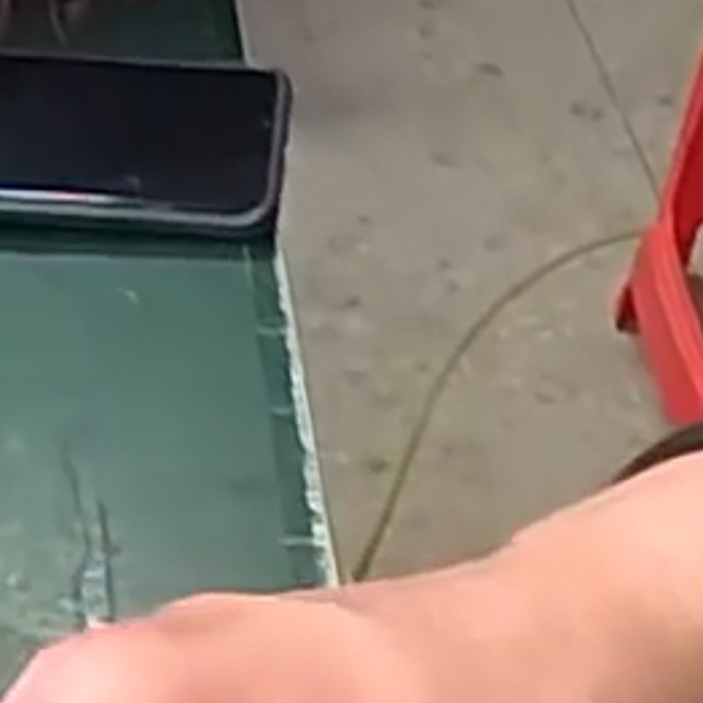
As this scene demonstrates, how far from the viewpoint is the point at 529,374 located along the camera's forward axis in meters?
1.450

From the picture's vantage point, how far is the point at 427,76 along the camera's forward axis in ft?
5.747

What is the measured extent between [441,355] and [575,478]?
153 mm

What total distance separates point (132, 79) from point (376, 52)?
124.1 centimetres

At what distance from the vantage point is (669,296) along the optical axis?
1398 millimetres

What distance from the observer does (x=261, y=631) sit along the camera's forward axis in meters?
0.225

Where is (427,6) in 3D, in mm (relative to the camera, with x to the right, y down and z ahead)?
(81, -367, 1862)

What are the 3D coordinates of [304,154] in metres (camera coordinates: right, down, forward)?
(-0.043, -0.180, 1.599)

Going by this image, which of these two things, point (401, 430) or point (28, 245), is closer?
point (28, 245)

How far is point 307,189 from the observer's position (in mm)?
1554

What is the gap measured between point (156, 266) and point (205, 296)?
0.016 meters

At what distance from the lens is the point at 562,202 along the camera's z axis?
1650 millimetres

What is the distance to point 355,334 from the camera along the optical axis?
1.444 m

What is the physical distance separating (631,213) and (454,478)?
0.419 m

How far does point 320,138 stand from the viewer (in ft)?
5.384

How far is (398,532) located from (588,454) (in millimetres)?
207

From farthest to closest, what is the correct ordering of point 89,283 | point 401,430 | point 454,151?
point 454,151 → point 401,430 → point 89,283

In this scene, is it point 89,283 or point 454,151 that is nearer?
point 89,283

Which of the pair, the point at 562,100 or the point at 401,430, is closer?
the point at 401,430

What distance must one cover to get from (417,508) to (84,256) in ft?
2.827

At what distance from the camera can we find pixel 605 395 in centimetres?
144.1

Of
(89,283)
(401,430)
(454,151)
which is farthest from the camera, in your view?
(454,151)

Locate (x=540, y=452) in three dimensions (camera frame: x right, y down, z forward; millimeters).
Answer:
(152, 81, 1415)
